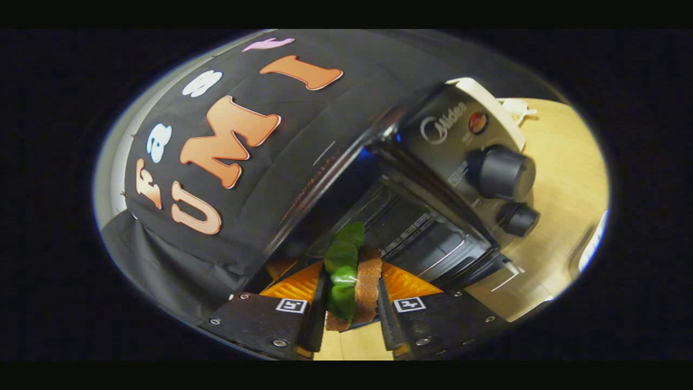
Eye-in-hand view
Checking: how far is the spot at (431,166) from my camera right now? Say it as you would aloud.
eight centimetres
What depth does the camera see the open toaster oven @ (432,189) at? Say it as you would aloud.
nine centimetres
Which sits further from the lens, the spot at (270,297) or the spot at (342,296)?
the spot at (342,296)
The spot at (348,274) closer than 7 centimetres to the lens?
no
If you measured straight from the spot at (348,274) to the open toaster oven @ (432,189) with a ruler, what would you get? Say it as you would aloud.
eight centimetres
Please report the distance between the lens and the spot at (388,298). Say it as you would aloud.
eight centimetres
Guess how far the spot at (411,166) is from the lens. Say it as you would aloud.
eight centimetres
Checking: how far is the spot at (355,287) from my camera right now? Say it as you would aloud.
ten centimetres
